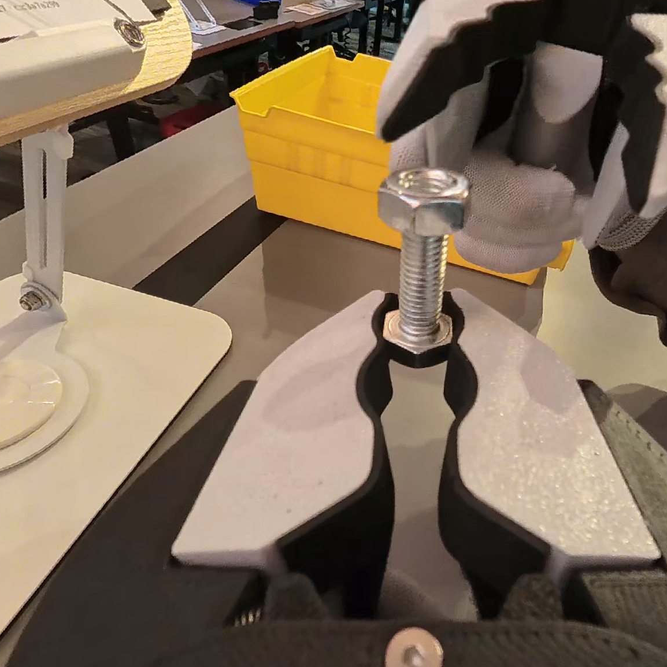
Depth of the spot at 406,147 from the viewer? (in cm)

16 cm.

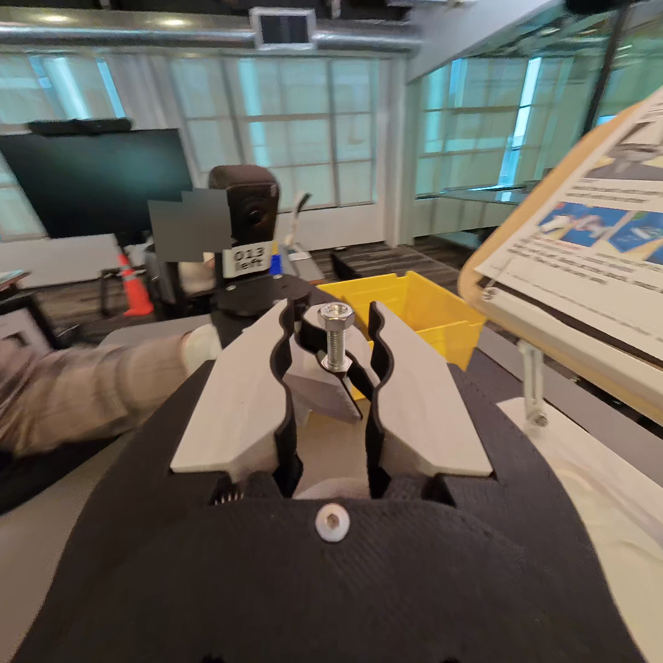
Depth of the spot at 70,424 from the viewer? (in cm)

29 cm.

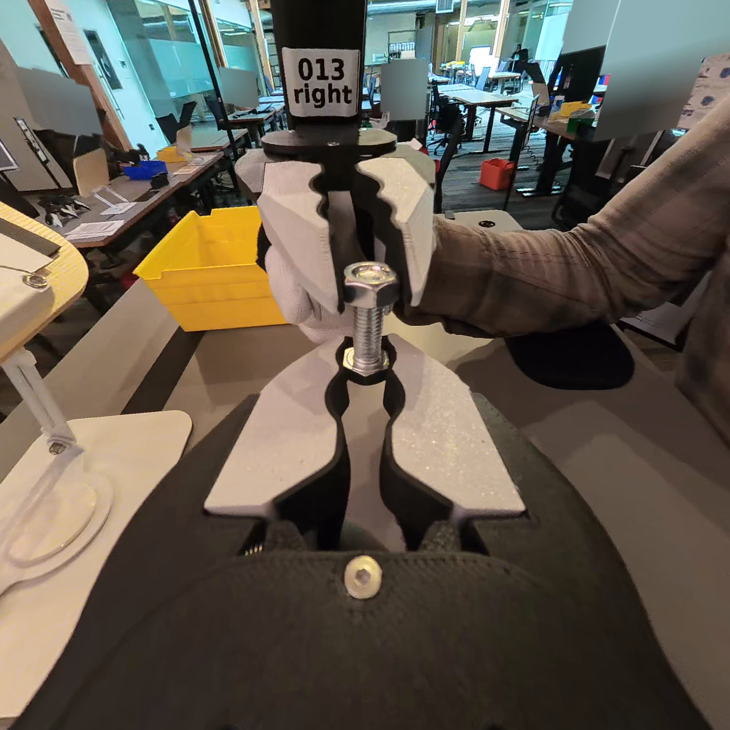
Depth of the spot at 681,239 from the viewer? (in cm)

29 cm.

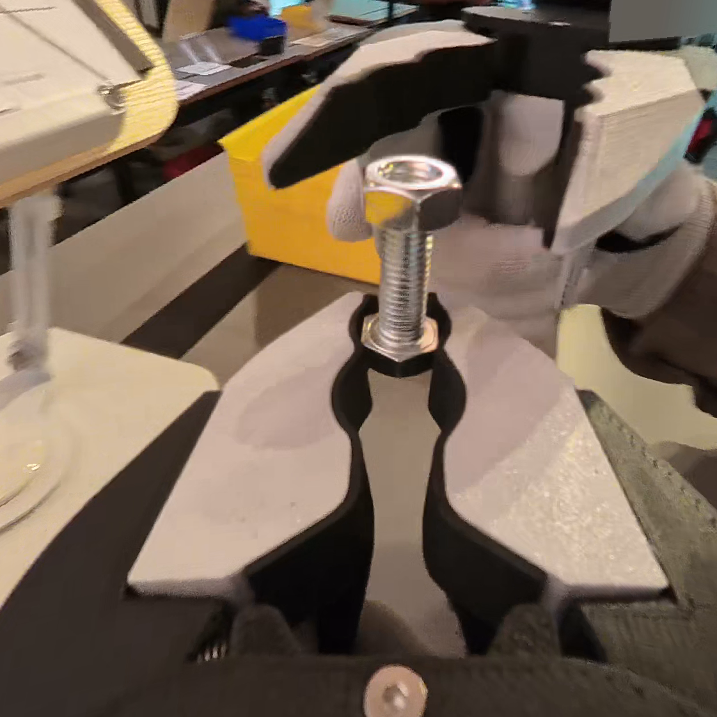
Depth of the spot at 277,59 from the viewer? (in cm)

276 cm.

